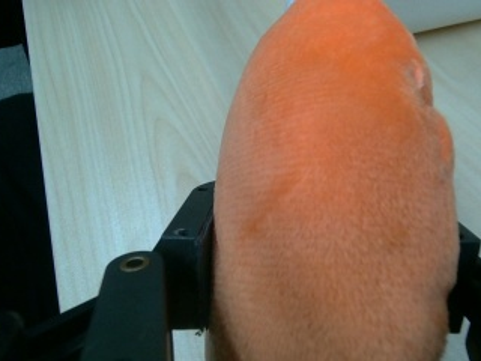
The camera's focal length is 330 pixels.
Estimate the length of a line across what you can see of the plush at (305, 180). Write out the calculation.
Actual size ≈ 5.1 cm
Edge pixels: (217, 180), (451, 180)
Size in the image = 451 - 217 = 234 px
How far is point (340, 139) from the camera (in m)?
0.064
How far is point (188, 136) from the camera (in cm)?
18.3
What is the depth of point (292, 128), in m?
0.067
